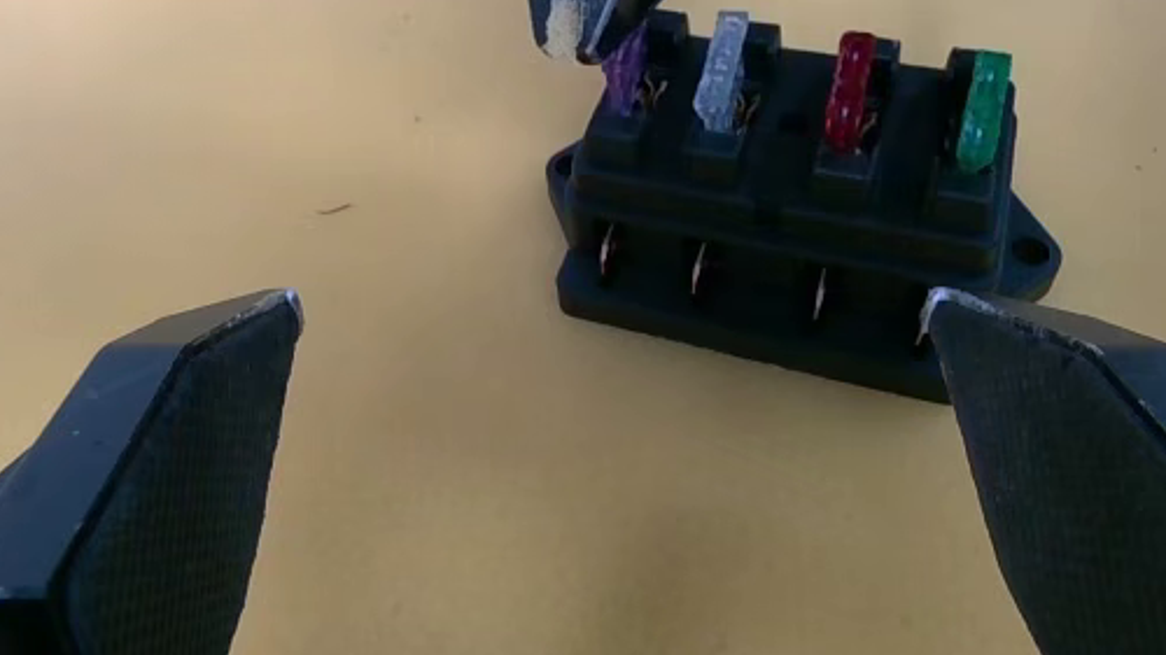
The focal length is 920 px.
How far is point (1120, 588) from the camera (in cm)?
7.0
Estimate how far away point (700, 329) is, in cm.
14.1
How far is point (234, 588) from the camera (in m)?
0.079
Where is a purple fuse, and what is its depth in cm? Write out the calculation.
Pixel: (628, 61)
Edges: (623, 43), (623, 115)
Span in the image = 115 − 43 = 72 px
Actual span ≈ 1.0 cm
Distance from the camera = focal length × actual span ÷ span in the image = 920 × 1.0 ÷ 72 = 12.8 cm
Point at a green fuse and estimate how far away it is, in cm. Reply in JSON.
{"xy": [980, 131], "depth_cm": 12.0}
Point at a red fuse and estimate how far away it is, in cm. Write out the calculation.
Pixel: (857, 50)
Edges: (838, 152), (859, 33)
Span in the image = √((859 − 838)² + (152 − 33)²) = 121 px
Actual span ≈ 1.6 cm
Distance from the camera = focal length × actual span ÷ span in the image = 920 × 1.6 ÷ 121 = 12.2 cm
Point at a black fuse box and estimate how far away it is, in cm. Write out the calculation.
Pixel: (756, 243)
Edges: (580, 141), (1060, 251)
Span in the image = √((1060 − 580)² + (251 − 141)²) = 492 px
Actual span ≈ 7.5 cm
Distance from the camera = focal length × actual span ÷ span in the image = 920 × 7.5 ÷ 492 = 14.0 cm
